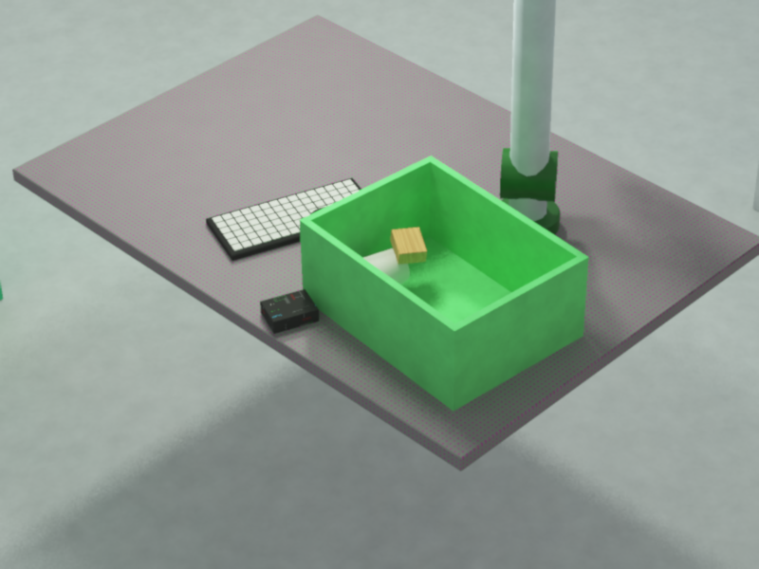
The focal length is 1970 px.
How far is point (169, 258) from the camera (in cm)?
358.6
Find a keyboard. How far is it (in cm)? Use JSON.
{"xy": [273, 220], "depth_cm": 364.7}
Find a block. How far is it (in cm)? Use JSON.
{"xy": [408, 246], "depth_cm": 343.6}
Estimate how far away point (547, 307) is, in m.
3.285
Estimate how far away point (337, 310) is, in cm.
341.3
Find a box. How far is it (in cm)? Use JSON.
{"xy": [289, 311], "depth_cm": 341.6}
